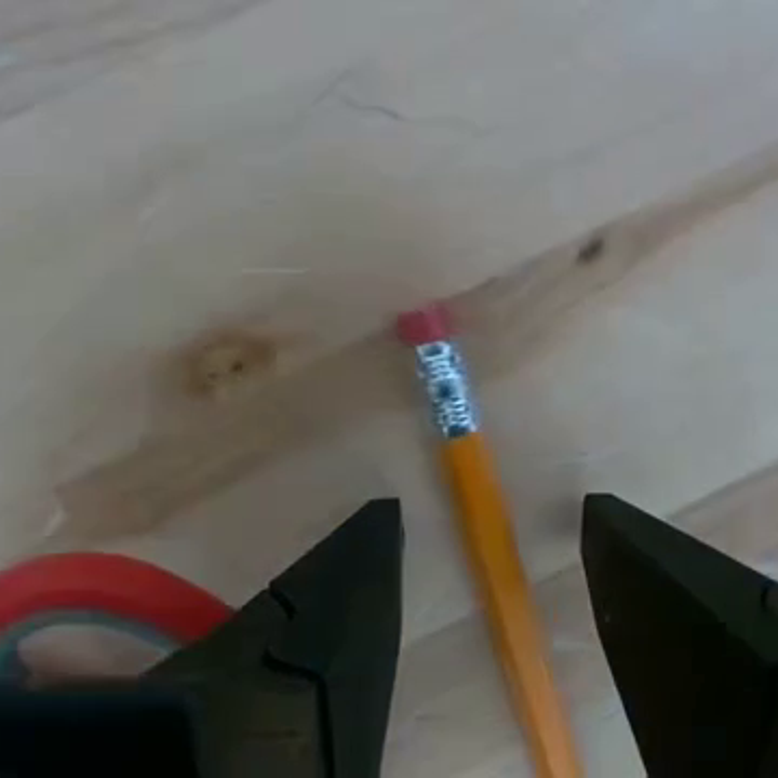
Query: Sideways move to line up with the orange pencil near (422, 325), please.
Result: 1.0 centimeters left.
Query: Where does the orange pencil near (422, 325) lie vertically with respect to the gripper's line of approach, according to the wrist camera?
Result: 3.0 centimeters up.
